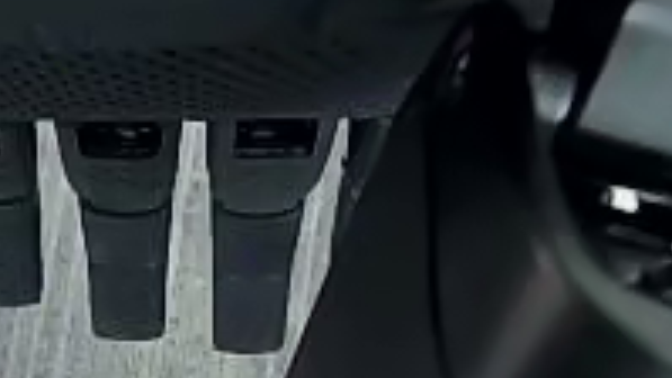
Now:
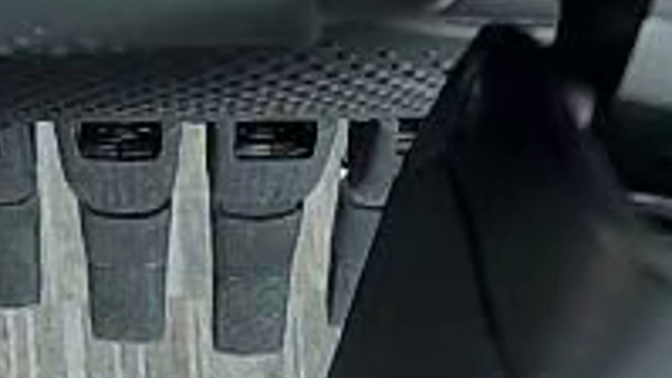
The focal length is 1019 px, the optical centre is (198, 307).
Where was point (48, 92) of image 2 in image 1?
on the gripper
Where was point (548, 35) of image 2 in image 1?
on the gripper
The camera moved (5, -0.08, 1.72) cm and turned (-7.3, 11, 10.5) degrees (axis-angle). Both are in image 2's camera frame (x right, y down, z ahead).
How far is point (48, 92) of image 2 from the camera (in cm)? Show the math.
In image 1: it moves with the camera, so can't triangulate
Depth ≈ 9.6 cm
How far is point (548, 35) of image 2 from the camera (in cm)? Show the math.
In image 1: it moves with the camera, so can't triangulate
Depth ≈ 6.4 cm
